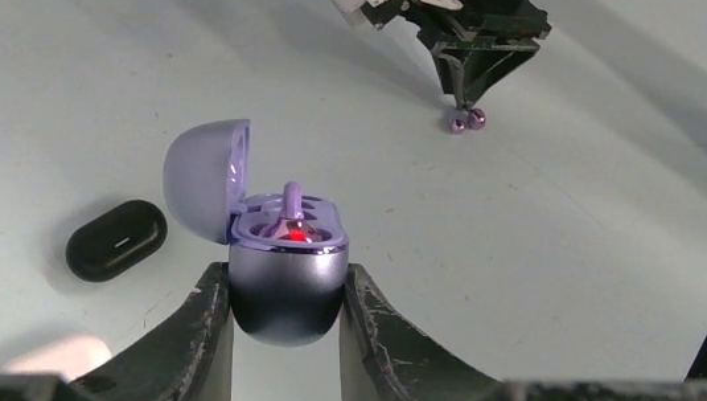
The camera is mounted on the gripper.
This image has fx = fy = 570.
At what distance from the camera does the spot at column 235, row 39 appear? Measure in mm. 468 millimetres
Estimate the distance from the camera to the spot at column 107, row 208. Measure in mm. 379 millimetres
Taking 600 millimetres as the threshold, is the spot at column 538, row 344 beyond it from the camera? Write 1 for yes and 0 for no. 0
What's the depth to the spot at column 73, row 31? Measure in mm. 431 millimetres
What's the distance to the spot at column 541, row 127 from the camera position? Measure in mm. 511 millimetres
In the actual world, the spot at column 538, row 344 is how far from the spot at column 257, row 121? Measure in mm. 266 millimetres
